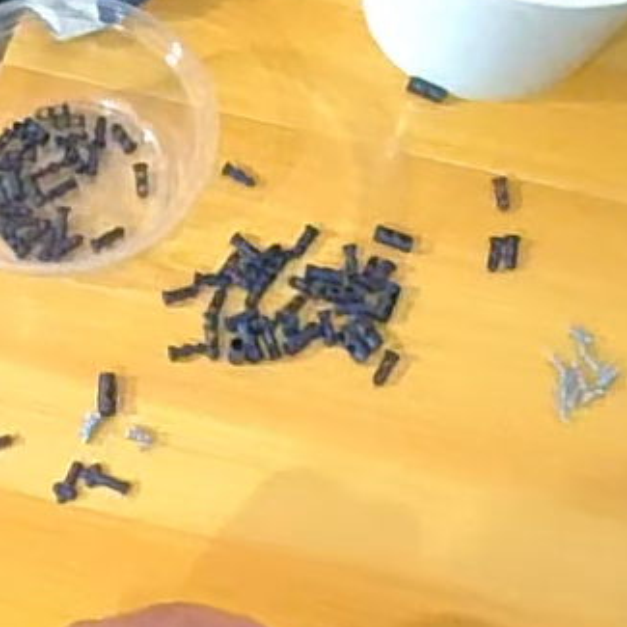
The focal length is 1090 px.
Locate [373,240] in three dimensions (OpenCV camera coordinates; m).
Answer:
(0.027, -0.034, 0.514)

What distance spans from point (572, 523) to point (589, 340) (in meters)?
0.08

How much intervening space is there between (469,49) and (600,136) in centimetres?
7.6

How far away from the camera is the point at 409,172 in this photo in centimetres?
53.1

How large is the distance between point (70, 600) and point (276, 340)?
142 millimetres

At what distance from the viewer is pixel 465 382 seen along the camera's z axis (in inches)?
19.46

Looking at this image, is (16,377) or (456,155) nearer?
(16,377)

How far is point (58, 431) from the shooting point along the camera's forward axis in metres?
0.47

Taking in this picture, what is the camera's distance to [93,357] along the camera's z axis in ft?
1.57

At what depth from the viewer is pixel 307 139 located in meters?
0.53

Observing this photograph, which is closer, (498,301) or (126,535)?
(126,535)

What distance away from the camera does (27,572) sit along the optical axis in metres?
0.45

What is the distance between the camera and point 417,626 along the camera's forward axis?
473 mm

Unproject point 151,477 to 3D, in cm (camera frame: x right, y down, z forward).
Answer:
(-7.0, 7.1, 46.8)

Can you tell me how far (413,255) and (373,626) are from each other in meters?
0.16

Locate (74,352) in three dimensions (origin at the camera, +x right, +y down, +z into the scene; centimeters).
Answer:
(-10.7, 1.7, 47.9)

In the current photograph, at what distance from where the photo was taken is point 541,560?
1.610 ft

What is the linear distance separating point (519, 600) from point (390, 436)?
87 mm

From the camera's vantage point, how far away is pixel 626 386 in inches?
19.76

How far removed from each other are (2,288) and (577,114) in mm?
289

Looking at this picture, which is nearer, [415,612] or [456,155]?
[415,612]
